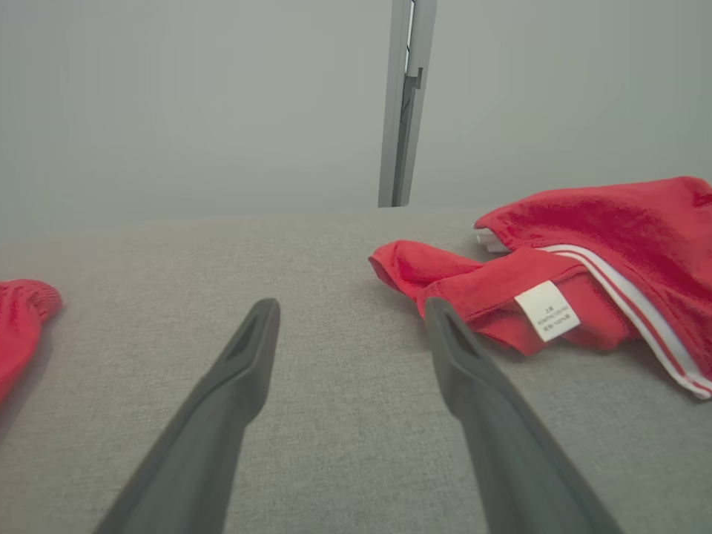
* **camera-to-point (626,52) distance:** 66.3 cm
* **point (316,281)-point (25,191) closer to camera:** point (316,281)
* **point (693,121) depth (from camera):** 75.3 cm
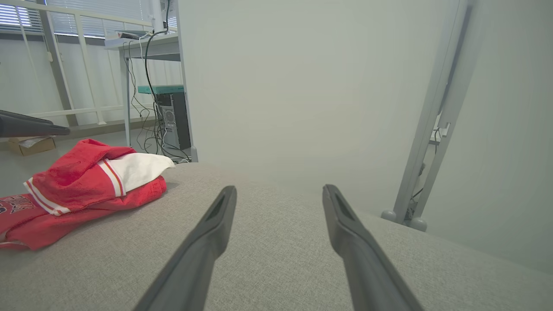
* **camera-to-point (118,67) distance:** 218.9 cm
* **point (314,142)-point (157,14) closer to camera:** point (314,142)
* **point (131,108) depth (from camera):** 228.8 cm
